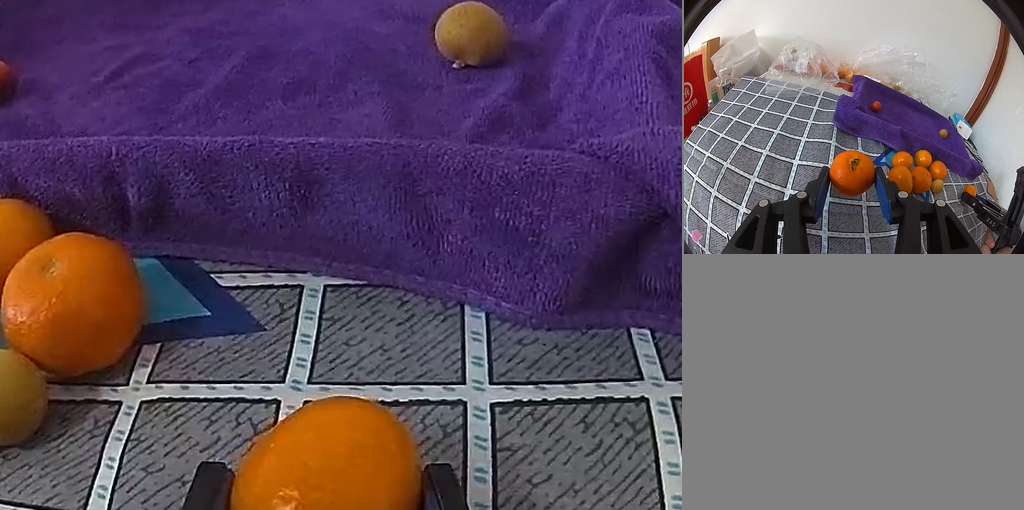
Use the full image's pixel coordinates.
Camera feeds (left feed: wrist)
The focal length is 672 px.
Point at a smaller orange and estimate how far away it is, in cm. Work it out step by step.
Position in the image: (326, 497)
Edges: (230, 496), (420, 496)
Size in pixels = 420 − 230 = 190 px
Actual size ≈ 3.0 cm
Distance = focal length × actual size ÷ size in pixels = 672 × 3.0 ÷ 190 = 10.6 cm
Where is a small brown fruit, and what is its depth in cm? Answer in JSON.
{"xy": [0, 396], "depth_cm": 15.1}
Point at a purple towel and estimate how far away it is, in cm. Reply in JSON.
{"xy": [313, 118], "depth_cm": 23.4}
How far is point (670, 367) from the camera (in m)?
0.14
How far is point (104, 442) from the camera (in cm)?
15.7
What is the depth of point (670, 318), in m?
0.15
